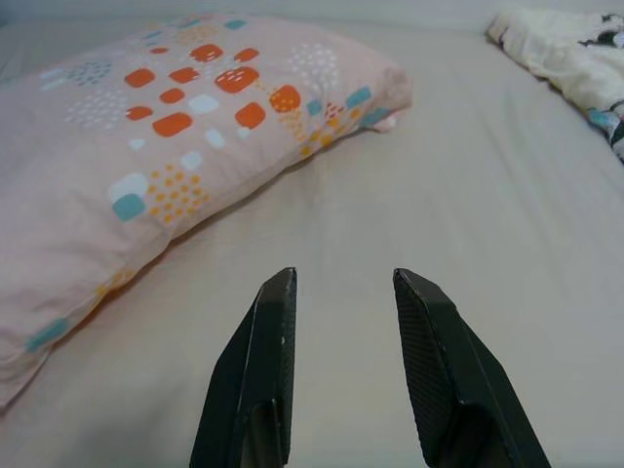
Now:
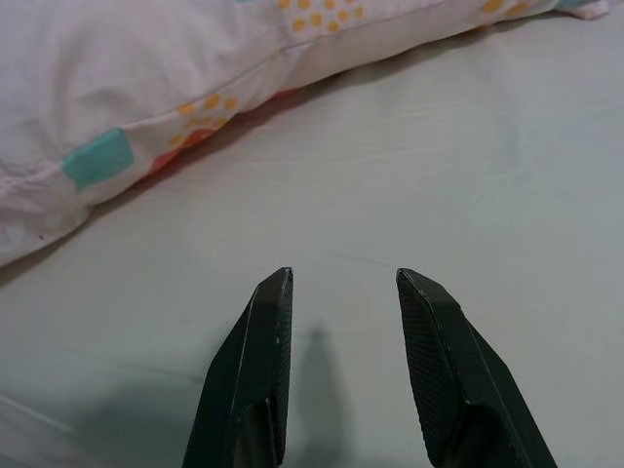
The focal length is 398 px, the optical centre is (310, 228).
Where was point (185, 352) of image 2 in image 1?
[123, 440]
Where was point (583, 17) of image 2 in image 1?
[380, 130]
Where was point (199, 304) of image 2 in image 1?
[127, 409]
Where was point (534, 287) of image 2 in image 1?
[319, 365]
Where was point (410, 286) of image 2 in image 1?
on the gripper
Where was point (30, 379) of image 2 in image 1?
out of view
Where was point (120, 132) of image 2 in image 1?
[60, 317]
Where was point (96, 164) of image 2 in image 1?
[47, 337]
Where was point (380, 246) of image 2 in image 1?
hidden
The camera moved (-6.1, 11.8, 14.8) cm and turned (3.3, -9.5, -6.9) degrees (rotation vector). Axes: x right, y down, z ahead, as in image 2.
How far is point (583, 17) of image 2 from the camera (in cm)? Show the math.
In image 1: (380, 130)
Lens distortion: small
With the camera's turn undone = (380, 130) rotated by (-3.3, 9.5, 6.9) degrees = (460, 163)
Shift in y = 163 - 17 = 146 px
Pixels from centre = 163 - 228 = -65 px
Depth = (focal length · move down - pixels from centre · move ahead) / shift = (398 · 11.8 - (-65) · 14.8) / 146 = (4696.4 - (-962)) / 146 = 5658.4 / 146 = 38.8 cm
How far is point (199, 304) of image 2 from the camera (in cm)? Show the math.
In image 1: (127, 409)
Lens distortion: small
With the camera's turn undone = (127, 409) rotated by (-3.3, 9.5, 6.9) degrees = (178, 406)
Shift in y = 406 - 304 = 102 px
Pixels from centre = 406 - 228 = 178 px
Depth = (focal length · move down - pixels from centre · move ahead) / shift = (398 · 11.8 - 178 · 14.8) / 102 = (4696.4 - 2634.4) / 102 = 2062 / 102 = 20.2 cm
